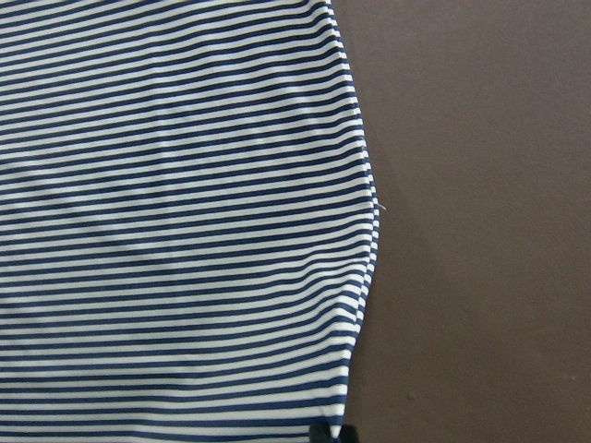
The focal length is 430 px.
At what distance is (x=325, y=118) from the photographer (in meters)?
0.233

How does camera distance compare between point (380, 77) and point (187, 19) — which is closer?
point (380, 77)

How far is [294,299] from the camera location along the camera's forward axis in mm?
223

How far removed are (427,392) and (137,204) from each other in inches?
7.42

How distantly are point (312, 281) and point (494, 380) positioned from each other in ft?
0.337

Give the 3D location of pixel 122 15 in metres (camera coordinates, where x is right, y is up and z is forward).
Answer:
(-0.108, 0.127, 0.264)

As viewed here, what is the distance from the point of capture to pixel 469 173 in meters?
0.221

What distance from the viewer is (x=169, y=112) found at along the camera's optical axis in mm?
252

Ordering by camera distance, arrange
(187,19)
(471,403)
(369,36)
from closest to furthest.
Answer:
(471,403), (369,36), (187,19)

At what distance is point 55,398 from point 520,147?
28.9 centimetres

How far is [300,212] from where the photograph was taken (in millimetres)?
231

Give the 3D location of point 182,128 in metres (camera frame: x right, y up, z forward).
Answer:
(-0.067, 0.053, 0.249)

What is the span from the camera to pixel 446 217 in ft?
0.726

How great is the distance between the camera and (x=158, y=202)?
24.5 cm

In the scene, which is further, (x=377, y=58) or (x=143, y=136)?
(x=143, y=136)

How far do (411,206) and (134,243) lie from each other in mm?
156

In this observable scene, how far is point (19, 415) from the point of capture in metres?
0.243

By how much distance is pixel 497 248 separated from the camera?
8.52 inches

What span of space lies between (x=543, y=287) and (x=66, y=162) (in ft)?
0.906

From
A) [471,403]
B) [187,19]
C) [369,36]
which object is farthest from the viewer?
[187,19]

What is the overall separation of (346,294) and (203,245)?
0.279 ft

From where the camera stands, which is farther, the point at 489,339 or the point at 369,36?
the point at 369,36

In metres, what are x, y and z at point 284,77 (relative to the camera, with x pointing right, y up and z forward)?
(-0.007, 0.081, 0.240)
